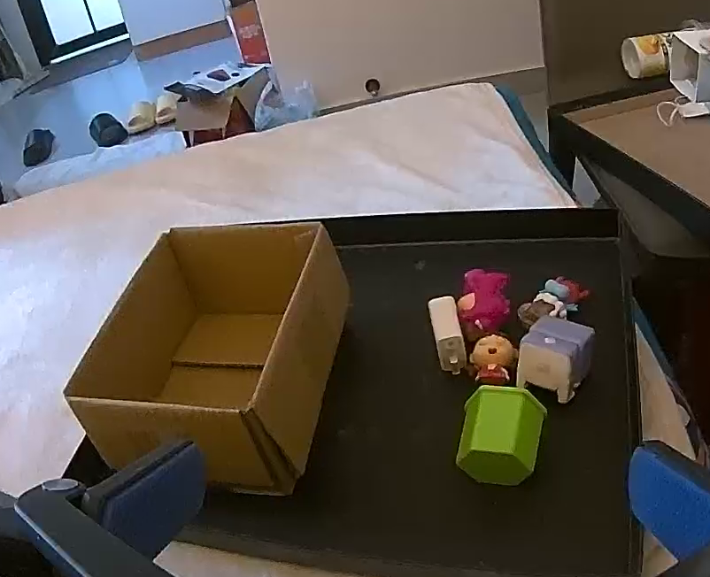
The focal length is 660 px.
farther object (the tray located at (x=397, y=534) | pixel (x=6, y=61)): Pixel (x=6, y=61)
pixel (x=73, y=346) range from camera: 58.9 centimeters
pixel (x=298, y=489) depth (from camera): 41.7 centimeters
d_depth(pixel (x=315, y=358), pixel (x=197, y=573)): 5.8 centimeters
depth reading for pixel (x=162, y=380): 50.2 centimeters
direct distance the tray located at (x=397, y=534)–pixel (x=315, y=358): 13.1 centimeters
